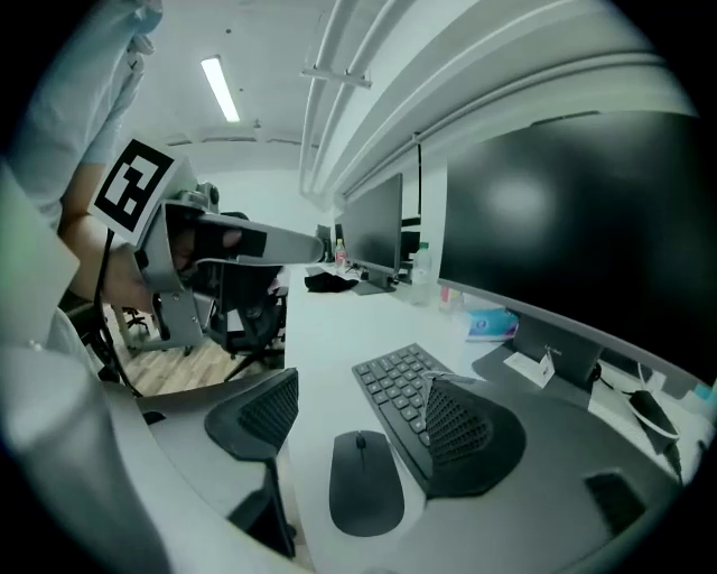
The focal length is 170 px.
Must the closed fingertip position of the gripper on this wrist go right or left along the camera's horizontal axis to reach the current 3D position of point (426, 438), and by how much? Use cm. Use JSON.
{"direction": "right", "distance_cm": 7.7}

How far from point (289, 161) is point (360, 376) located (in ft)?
12.123

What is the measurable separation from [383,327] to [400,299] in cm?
24.7

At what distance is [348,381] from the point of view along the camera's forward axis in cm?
23.8

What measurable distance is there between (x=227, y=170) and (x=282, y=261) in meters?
3.682

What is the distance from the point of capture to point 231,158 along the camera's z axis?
2148 millimetres

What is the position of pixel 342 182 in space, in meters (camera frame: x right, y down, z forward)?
(-0.214, -1.355, 1.938)

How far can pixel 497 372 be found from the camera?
223mm

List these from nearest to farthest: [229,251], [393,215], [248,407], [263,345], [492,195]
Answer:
1. [248,407]
2. [229,251]
3. [492,195]
4. [393,215]
5. [263,345]

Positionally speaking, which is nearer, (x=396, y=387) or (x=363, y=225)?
(x=396, y=387)

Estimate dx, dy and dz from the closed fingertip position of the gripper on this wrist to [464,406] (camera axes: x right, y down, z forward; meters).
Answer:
(0.047, -0.008, -0.056)

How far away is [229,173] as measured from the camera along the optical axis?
2.204 meters

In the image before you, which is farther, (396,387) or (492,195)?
(492,195)

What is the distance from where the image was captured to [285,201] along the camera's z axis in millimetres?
2745

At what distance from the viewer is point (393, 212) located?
49.7 centimetres

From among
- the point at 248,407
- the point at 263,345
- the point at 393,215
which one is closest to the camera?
the point at 248,407

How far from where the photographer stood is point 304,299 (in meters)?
0.633

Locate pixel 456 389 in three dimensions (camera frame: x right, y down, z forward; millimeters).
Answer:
(42, 44, 61)

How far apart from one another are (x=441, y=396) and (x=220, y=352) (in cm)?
189.3

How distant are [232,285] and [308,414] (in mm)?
176

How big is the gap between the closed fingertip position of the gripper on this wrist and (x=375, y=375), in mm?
156

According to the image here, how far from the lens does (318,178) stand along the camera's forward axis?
2.526 m

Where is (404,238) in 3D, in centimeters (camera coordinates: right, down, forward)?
(35.4, -39.0, 125.2)

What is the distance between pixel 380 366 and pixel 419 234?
104.8cm

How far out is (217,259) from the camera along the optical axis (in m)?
0.103

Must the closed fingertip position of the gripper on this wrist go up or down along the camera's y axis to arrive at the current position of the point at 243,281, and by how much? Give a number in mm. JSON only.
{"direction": "up", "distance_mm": 60}

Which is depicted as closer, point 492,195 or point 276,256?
point 276,256
